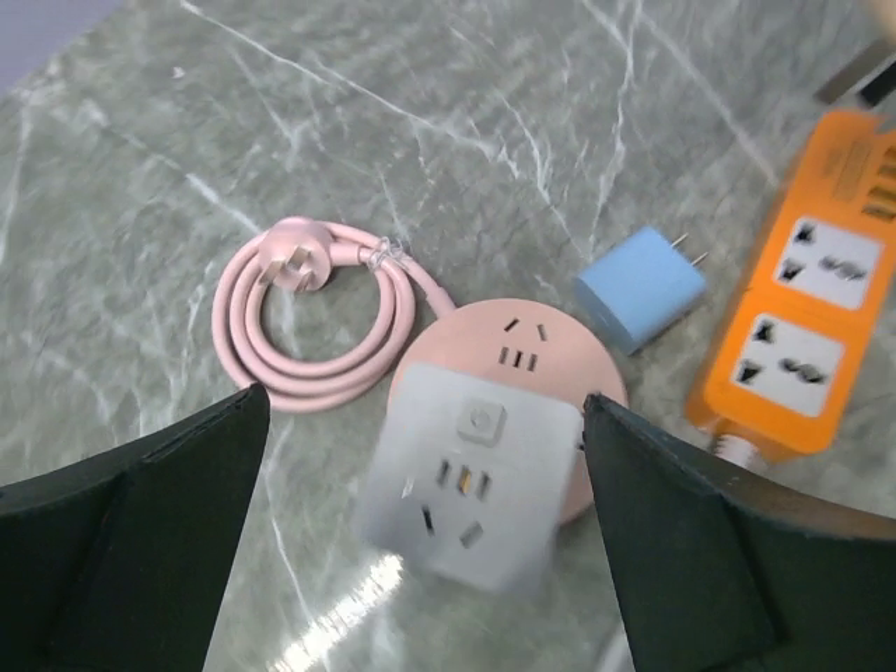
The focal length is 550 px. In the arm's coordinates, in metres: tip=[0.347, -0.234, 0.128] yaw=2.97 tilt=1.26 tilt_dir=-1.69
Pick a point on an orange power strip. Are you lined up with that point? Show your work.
Orange power strip: pixel (776, 378)
Where the gripper would land if lowered straight down: (438, 423)
Gap right in the picture ≈ 0.126 m
Gap up in the picture ≈ 0.028 m
Picture right, in the arm's axes = (cos(yaw), sin(yaw)) = (cos(2.97), sin(2.97)) = (-0.985, 0.171)
Picture up, in the arm's axes = (-sin(yaw), cos(yaw)) = (-0.171, -0.985)
Move = gap right × picture right + gap up × picture up = 0.126 × (-0.985, 0.171) + 0.028 × (-0.171, -0.985) = (-0.129, -0.006) m
Target = tip + move = (0.347, -0.234) + (-0.129, -0.006) = (0.218, -0.240) m
Length of the move = √((-0.129)² + (-0.006)²) = 0.129 m
Lined up (within 0.02 m)? 0.129 ≥ 0.02, so no
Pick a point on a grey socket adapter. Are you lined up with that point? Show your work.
Grey socket adapter: pixel (462, 496)
Where the gripper would land if lowered straight down: (438, 423)
Gap right in the picture ≈ 0.008 m
Gap up in the picture ≈ -0.022 m
Picture right, in the arm's axes = (cos(yaw), sin(yaw)) = (cos(2.97), sin(2.97)) = (-0.985, 0.171)
Picture up, in the arm's axes = (-sin(yaw), cos(yaw)) = (-0.171, -0.985)
Move = gap right × picture right + gap up × picture up = 0.008 × (-0.985, 0.171) + (-0.022) × (-0.171, -0.985) = (-0.004, 0.023) m
Target = tip + move = (0.347, -0.234) + (-0.004, 0.023) = (0.343, -0.211) m
Length of the move = √((-0.004)² + 0.023²) = 0.023 m
Lined up (within 0.02 m)? 0.023 ≥ 0.02, so no
